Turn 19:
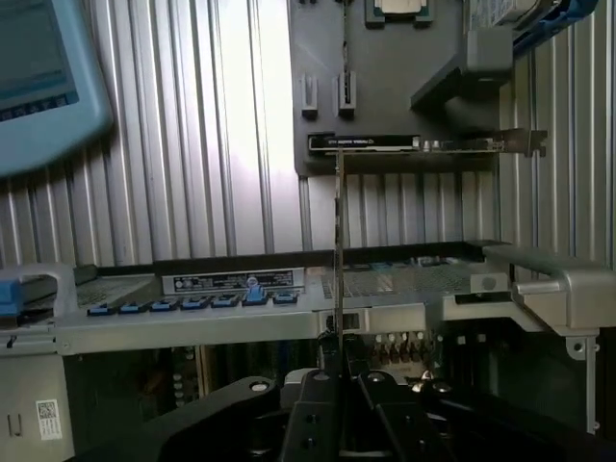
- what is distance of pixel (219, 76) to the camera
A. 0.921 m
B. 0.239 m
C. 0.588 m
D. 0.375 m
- D. 0.375 m
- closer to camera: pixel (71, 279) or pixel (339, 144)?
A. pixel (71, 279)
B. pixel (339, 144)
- A. pixel (71, 279)
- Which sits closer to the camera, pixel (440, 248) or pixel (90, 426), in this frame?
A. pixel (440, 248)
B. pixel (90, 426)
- B. pixel (90, 426)
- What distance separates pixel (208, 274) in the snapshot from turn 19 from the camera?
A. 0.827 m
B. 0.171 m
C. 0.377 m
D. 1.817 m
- C. 0.377 m
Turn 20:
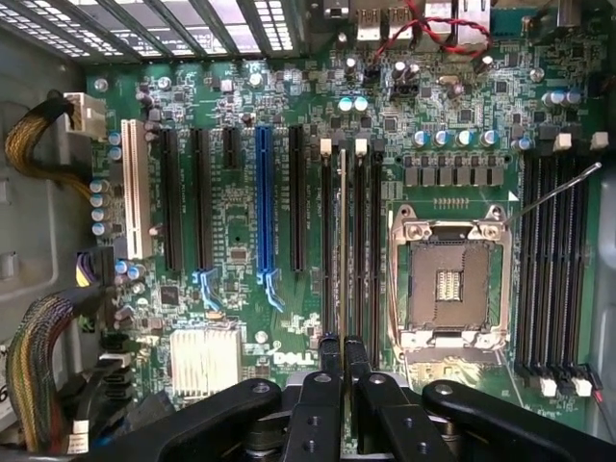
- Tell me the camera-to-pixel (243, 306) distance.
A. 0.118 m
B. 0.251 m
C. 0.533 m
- B. 0.251 m
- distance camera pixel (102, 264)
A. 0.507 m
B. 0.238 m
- B. 0.238 m
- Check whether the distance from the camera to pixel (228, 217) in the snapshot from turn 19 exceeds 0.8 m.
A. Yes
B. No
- B. No
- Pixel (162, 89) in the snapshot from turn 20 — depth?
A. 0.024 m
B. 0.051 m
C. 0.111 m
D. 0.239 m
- D. 0.239 m
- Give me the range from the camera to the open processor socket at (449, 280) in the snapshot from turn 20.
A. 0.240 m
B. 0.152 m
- A. 0.240 m
